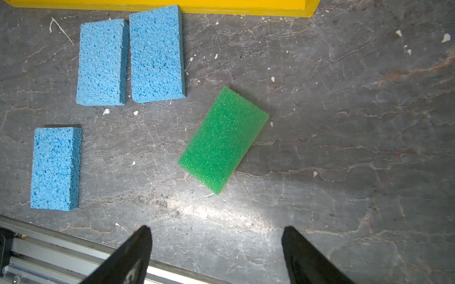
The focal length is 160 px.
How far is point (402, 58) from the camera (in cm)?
19.0
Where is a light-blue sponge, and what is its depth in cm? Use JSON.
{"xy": [54, 191], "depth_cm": 24.5}
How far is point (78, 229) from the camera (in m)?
0.25
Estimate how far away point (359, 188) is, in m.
0.19
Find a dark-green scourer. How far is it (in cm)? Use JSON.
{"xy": [234, 121], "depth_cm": 19.9}
